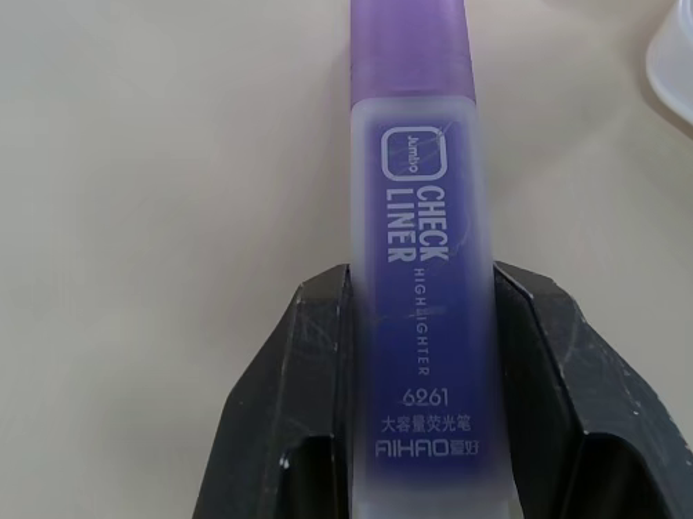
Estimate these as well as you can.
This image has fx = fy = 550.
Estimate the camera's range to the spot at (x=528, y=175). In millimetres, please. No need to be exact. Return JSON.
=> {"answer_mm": 115}
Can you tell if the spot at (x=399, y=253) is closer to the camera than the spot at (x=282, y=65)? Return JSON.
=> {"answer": true}
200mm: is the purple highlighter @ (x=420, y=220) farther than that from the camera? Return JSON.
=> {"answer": false}
